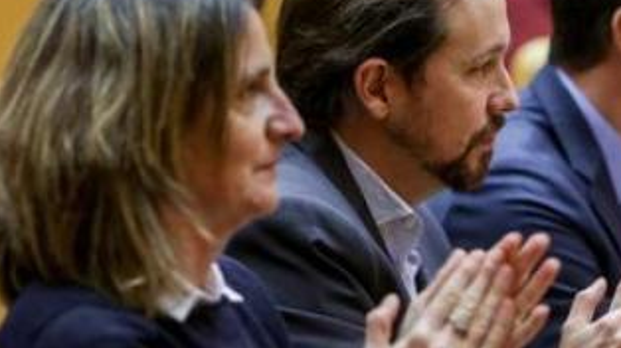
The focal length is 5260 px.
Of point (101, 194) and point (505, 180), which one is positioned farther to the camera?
point (505, 180)

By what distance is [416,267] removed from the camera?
4.53 meters

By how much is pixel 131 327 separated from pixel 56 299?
0.06 meters

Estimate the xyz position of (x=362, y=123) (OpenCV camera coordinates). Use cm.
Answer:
(4, -4, 440)

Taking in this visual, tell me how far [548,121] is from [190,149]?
1873mm

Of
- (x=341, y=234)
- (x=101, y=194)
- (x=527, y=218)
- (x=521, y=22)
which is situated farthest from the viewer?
(x=521, y=22)

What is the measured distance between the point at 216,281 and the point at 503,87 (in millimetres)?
1006

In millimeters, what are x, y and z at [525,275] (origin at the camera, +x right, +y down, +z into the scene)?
(148, 70, 3630)

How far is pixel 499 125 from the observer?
14.8 feet

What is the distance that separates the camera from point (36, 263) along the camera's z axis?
3372mm

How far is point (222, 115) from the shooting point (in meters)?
3.43

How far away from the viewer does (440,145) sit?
4.41 meters

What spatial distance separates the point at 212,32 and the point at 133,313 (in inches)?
8.5

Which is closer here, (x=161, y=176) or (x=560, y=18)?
(x=161, y=176)

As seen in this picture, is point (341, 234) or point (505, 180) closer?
point (341, 234)

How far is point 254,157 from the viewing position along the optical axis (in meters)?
3.47

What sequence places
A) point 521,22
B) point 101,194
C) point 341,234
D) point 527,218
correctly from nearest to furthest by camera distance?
1. point 101,194
2. point 341,234
3. point 527,218
4. point 521,22

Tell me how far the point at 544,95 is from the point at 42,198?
2.00 meters

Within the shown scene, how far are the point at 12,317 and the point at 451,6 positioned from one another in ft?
3.75

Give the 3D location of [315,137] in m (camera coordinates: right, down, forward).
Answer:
(0.00, -0.03, 4.42)

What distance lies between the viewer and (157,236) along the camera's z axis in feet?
11.0

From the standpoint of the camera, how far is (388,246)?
4.40 m

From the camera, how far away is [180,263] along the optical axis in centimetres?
341
